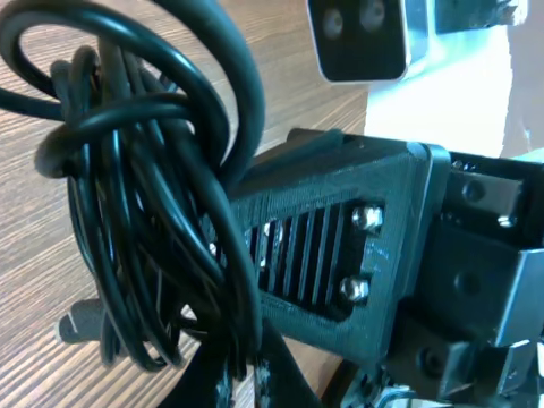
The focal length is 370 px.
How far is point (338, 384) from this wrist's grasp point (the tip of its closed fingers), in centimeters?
33.2

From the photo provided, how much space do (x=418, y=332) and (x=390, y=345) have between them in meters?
0.010

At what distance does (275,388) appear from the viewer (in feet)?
0.195

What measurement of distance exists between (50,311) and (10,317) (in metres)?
0.022

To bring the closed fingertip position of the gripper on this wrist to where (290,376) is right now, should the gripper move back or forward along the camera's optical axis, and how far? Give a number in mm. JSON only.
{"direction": "back", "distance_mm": 32}

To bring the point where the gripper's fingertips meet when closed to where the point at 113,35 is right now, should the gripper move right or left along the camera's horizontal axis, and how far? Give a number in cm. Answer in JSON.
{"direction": "left", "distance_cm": 2.3}

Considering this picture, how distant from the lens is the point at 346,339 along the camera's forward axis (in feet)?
0.350

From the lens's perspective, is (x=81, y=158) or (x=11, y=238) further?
(x=11, y=238)

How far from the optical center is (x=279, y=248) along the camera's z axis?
10.6 centimetres

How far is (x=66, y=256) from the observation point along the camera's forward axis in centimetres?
24.5

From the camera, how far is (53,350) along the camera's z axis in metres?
0.229

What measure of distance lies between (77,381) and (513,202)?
0.865 ft

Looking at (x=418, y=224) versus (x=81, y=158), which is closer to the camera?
(x=81, y=158)

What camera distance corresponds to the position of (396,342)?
10.8cm

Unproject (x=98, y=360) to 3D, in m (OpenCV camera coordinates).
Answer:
(-0.120, 0.109, 0.245)

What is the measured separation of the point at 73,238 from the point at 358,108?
1.399 feet

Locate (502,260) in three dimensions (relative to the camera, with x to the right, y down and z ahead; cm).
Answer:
(5.8, 1.4, 9.6)

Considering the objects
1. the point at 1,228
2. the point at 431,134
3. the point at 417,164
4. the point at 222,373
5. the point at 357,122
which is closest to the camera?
the point at 222,373

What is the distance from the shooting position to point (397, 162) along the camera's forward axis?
0.318ft

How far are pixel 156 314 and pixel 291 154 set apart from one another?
6.0 cm

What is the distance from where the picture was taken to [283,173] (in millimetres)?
100

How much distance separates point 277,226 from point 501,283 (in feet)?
0.193

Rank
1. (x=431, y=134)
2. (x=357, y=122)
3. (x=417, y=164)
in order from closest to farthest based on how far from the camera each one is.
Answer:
(x=417, y=164) < (x=431, y=134) < (x=357, y=122)

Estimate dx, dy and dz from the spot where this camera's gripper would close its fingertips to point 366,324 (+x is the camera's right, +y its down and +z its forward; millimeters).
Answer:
(34, 0, 11)

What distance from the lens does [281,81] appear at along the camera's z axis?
44.0 cm

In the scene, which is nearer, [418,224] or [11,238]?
[418,224]

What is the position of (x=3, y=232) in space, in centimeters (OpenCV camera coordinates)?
(-17.3, 1.9, 22.4)
